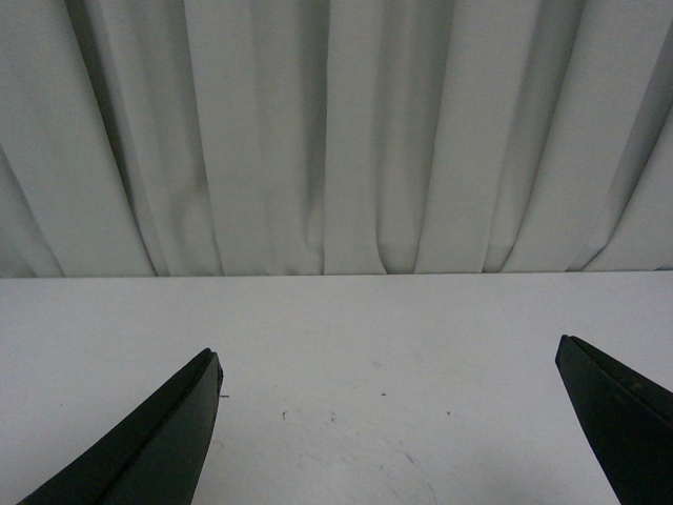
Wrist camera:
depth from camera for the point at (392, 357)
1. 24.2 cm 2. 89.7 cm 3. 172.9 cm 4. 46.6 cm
4
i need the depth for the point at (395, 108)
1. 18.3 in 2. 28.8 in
1
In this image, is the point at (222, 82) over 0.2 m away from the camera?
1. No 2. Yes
2
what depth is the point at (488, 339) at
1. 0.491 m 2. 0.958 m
1
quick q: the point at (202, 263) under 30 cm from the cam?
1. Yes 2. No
2
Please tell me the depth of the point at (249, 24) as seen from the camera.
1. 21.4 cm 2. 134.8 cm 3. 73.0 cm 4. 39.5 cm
4
